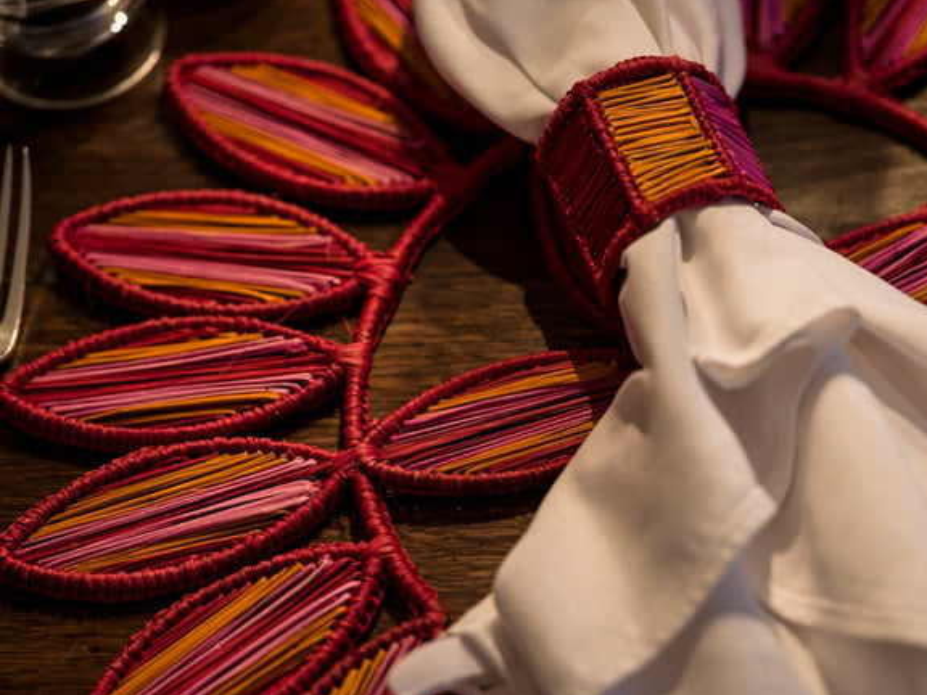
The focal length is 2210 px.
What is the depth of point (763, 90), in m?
0.666
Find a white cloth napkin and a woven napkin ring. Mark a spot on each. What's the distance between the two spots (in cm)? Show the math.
White cloth napkin: at (778, 454), depth ≈ 54.1 cm
Woven napkin ring: at (634, 166), depth ≈ 58.3 cm
Difference across the image ≈ 8.2 cm
Depth difference = 58.3 - 54.1 = 4.2 cm
Straight-line distance = √(difference across the image² + depth difference²) = √(8.2² + 4.2²) = 9.2 cm
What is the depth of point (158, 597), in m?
0.582
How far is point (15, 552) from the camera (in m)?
0.588
